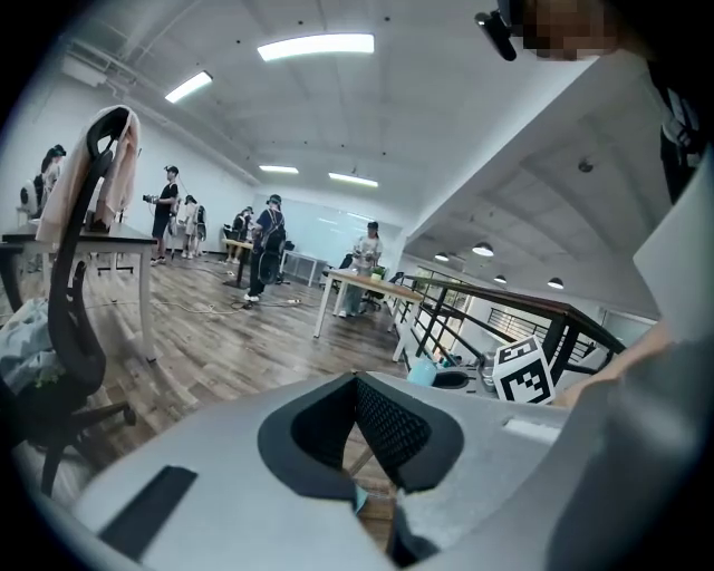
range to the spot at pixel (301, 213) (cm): 504
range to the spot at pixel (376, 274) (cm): 213
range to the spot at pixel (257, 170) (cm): 437
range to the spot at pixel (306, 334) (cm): 182
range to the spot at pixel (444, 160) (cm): 292
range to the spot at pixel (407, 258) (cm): 733
